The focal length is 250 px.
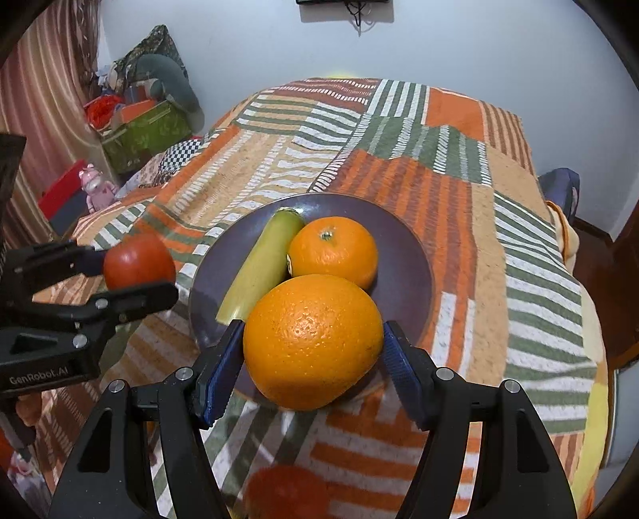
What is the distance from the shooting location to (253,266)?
0.583 ft

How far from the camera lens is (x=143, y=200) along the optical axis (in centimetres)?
33.2

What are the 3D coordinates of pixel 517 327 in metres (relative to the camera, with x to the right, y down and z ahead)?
(0.168, 0.051, 0.145)

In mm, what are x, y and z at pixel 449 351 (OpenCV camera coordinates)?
(96, 60, 146)

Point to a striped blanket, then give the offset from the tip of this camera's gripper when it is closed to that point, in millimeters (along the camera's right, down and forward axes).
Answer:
(459,240), offset (141, -60, 78)

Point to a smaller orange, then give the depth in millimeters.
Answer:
(334, 252), 158 millimeters

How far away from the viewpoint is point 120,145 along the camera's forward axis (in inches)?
38.47

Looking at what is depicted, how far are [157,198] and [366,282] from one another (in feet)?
0.876

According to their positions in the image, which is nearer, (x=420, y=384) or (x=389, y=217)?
(x=420, y=384)

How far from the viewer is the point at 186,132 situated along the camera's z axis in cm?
128.5

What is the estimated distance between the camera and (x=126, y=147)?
38.66 inches

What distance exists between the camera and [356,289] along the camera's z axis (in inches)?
4.20

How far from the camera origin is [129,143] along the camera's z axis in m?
0.961

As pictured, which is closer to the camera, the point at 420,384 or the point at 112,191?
the point at 420,384

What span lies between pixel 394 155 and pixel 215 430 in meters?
0.350

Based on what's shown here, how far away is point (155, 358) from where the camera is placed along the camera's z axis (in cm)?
16.6

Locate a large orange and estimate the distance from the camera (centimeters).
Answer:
(314, 341), 8.8 centimeters

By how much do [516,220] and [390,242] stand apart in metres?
0.198

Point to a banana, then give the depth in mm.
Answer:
(262, 266), 176 mm

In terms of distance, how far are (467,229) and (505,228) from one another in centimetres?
6.4

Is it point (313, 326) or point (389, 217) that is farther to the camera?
point (389, 217)
